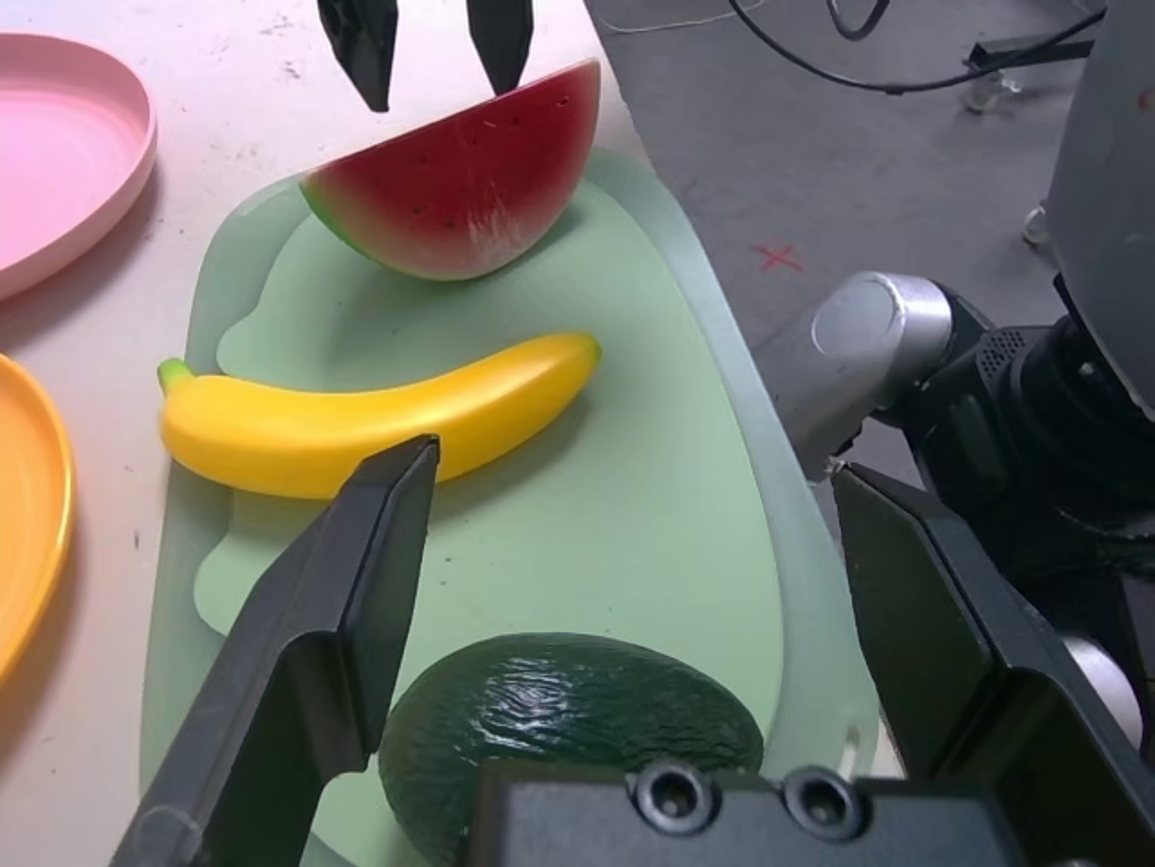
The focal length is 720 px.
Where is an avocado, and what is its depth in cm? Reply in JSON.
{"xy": [558, 725], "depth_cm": 13.7}
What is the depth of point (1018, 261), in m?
1.406
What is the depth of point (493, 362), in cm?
23.2
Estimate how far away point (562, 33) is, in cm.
43.2
